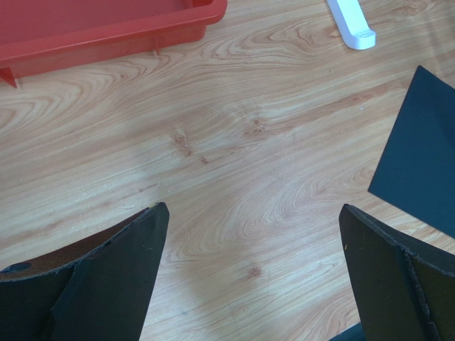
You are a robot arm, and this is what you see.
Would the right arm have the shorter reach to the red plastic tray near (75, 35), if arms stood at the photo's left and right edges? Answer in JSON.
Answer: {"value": "no"}
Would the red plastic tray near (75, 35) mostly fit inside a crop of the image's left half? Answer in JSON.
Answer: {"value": "yes"}
